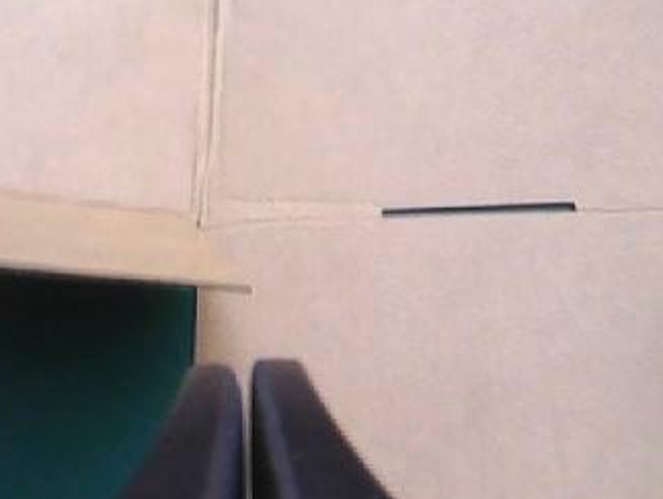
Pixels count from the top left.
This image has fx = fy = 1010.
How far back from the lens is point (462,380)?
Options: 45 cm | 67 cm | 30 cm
30 cm
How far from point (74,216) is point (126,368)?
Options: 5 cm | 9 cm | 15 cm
5 cm
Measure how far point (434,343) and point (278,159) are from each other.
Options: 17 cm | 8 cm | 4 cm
8 cm
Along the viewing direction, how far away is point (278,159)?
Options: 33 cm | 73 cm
33 cm
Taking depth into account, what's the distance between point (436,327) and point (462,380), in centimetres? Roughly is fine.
2 cm.
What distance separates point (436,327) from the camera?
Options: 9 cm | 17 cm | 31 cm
31 cm
